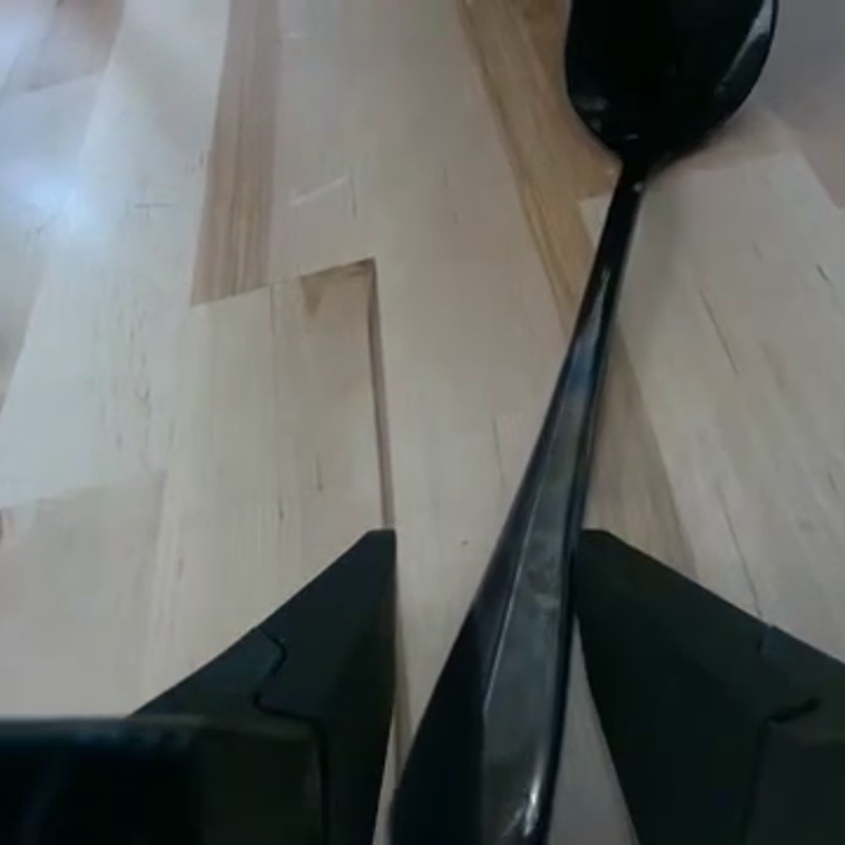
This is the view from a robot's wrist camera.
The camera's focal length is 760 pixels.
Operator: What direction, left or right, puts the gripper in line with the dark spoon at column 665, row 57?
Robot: right
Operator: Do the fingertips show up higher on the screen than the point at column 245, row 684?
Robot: yes
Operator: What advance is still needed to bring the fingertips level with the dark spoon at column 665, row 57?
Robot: about 7.1 cm
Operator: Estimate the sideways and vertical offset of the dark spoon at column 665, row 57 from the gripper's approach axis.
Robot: right 3.9 cm, then up 7.4 cm
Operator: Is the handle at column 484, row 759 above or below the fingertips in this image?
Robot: below
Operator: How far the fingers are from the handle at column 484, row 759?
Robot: about 2.7 cm
